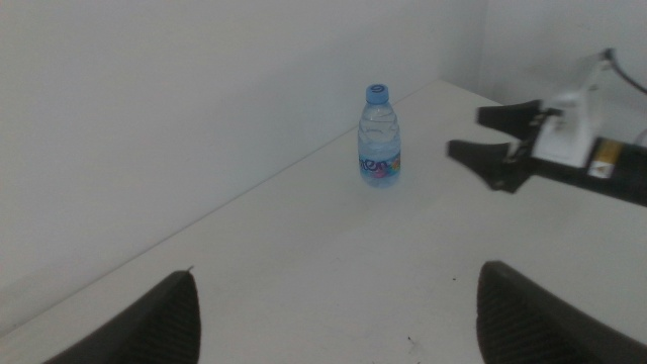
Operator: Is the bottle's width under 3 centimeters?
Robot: nope
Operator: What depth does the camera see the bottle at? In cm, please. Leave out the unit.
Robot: 64.9
